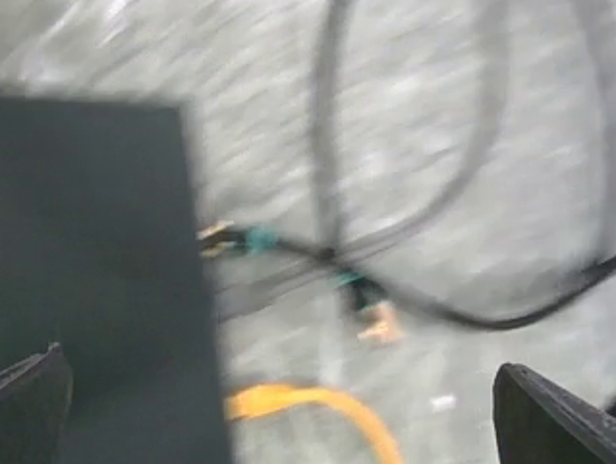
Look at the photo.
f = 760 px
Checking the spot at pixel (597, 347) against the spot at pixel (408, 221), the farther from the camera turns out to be the spot at pixel (597, 347).
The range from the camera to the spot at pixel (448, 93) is 46.5 centimetres.
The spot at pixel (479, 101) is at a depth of 48.2 centimetres.
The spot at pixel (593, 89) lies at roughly 57.1 centimetres from the camera.
